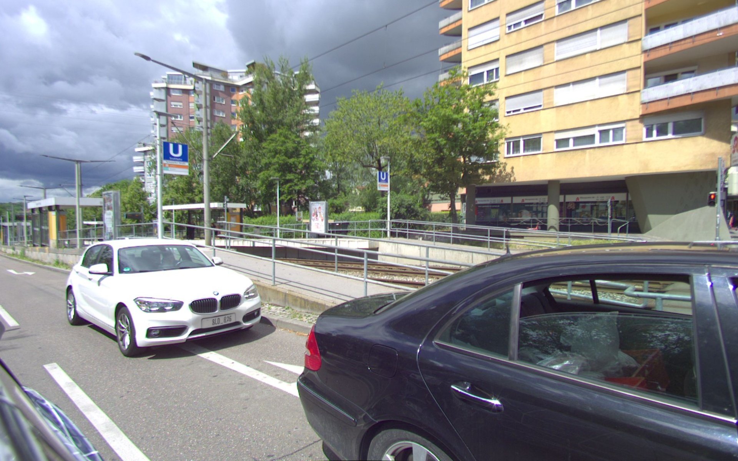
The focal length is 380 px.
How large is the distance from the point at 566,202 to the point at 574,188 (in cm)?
109

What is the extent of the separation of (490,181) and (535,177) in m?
3.44

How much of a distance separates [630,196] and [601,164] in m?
4.49

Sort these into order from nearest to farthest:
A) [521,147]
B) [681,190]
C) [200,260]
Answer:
[200,260]
[681,190]
[521,147]

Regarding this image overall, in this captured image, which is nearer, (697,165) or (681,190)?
(697,165)

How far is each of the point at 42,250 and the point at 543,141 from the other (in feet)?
107

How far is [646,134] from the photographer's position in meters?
21.1

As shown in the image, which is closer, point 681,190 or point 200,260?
point 200,260

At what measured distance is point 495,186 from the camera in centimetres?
2970

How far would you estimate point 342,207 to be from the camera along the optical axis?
53.6m

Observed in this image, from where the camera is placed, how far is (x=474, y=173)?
92.6 ft

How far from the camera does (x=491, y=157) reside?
25328 millimetres

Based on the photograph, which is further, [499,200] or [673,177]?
[499,200]

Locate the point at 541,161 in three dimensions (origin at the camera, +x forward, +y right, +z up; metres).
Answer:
(24.87, 11.54, 4.26)

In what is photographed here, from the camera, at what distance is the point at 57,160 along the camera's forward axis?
39.6 metres

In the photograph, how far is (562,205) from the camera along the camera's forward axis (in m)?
27.9

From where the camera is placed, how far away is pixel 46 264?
21389 mm

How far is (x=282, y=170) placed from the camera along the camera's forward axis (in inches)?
2018

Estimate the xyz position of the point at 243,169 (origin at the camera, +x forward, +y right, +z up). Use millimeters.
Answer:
(54485, -17094, 8218)

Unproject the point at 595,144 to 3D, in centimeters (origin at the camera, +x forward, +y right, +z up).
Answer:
(2279, 1377, 491)

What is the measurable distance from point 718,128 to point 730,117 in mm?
650

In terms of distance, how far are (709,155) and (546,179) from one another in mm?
7850

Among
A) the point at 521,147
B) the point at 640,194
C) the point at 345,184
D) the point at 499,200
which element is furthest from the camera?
the point at 345,184
